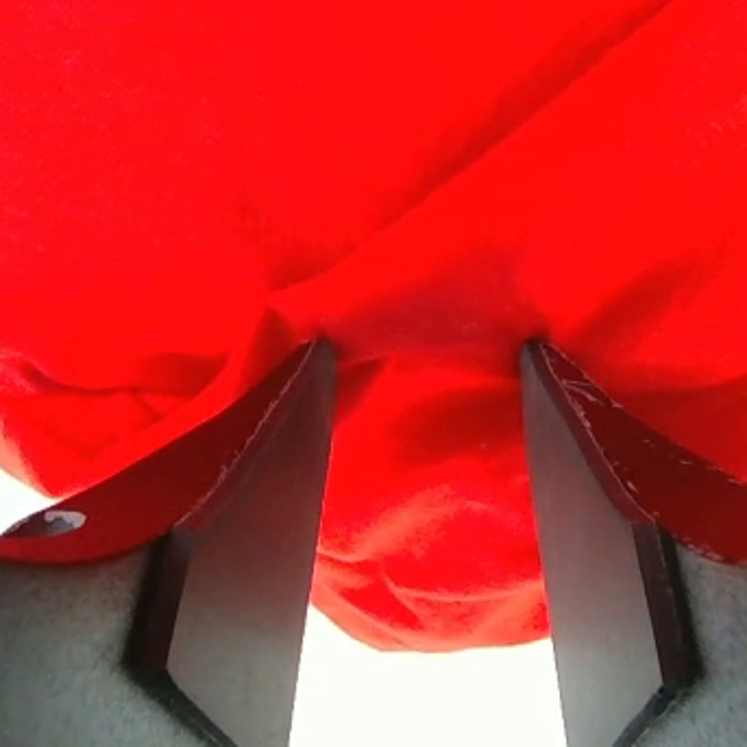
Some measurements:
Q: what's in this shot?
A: A close-up of bright red, wrinkled fabric on a white surface, with two gripper fingers reaching in from the bottom.
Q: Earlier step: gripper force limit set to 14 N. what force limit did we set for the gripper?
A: 14 N
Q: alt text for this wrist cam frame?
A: Gripper jaws at red fabric
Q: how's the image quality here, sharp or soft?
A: It's a bit soft, with the red heavily saturated and the white background blown out.
Q: How far must the fingertips go to be at the red t-shirt at (451, 53)?
A: 2.2 inches
